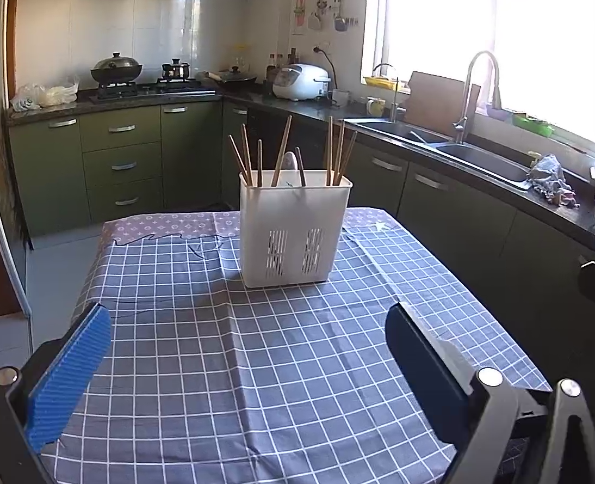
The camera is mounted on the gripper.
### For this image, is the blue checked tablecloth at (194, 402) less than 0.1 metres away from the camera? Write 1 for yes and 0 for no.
0

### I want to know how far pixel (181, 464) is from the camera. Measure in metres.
Maybe 0.241 metres.

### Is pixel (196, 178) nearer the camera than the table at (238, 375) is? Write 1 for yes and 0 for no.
0

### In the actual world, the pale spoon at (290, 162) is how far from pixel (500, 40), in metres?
About 1.449 metres apart.

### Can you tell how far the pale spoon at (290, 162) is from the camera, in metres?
Somewhere near 0.462 metres.

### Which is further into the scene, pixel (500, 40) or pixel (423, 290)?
Looks like pixel (500, 40).

